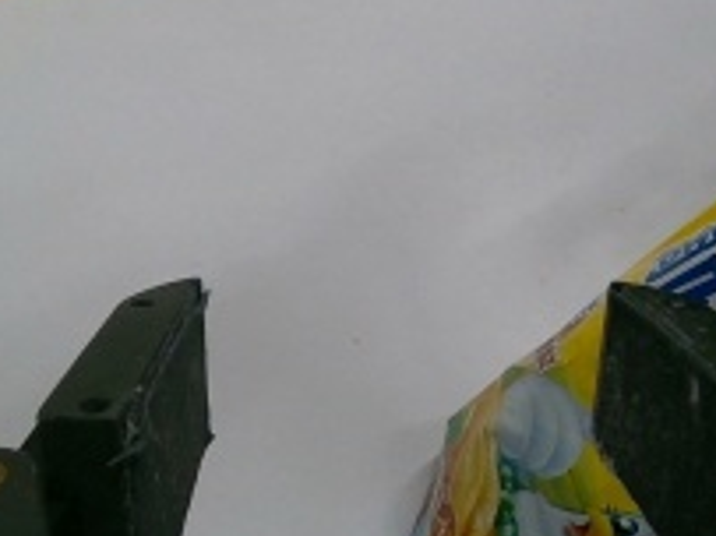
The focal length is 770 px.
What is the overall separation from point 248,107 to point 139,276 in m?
0.107

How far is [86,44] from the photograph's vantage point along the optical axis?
33.7cm

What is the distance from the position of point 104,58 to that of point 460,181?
167 mm

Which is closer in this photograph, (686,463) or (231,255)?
(686,463)

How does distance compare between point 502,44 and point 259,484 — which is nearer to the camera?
point 259,484

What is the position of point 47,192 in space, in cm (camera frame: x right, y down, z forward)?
(-11.6, -2.8, 28.4)

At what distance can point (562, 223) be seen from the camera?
0.362 metres

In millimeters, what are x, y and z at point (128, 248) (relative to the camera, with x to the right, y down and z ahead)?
(-84, -7, 278)

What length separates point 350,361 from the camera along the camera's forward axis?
0.279 m

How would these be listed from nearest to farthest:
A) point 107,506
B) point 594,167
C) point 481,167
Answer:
point 107,506, point 481,167, point 594,167

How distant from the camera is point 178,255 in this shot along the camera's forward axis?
0.932 feet

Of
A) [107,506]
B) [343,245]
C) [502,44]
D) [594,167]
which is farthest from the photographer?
[502,44]

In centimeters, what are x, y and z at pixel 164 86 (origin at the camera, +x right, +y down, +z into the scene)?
(-8.5, -7.8, 33.6)

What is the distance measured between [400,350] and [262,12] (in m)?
0.198

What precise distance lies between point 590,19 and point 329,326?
0.995ft

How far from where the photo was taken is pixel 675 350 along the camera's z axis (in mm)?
88

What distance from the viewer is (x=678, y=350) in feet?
0.287

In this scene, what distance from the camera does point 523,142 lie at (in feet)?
1.278

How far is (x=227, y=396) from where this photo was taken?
25.5 cm

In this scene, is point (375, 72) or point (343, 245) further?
point (375, 72)

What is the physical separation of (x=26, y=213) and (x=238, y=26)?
0.502ft

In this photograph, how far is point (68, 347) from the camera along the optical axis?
248mm

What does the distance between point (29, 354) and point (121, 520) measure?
0.190m
